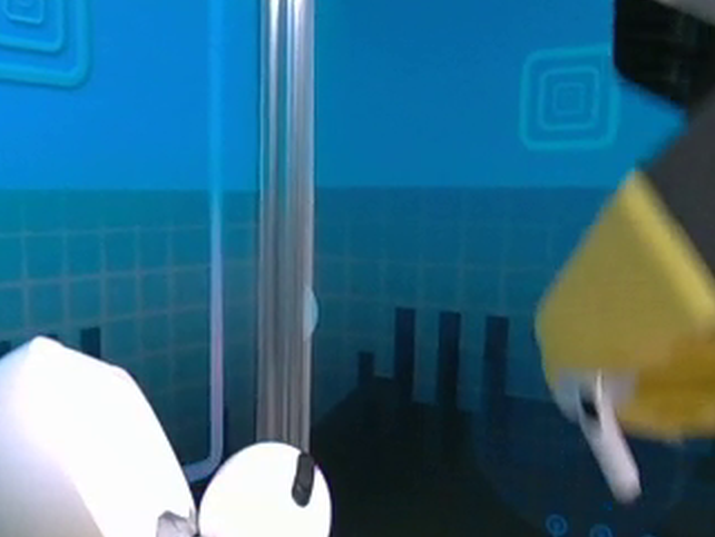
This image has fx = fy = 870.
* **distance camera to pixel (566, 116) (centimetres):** 71.0
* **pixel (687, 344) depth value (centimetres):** 17.0
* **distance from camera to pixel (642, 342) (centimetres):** 17.3
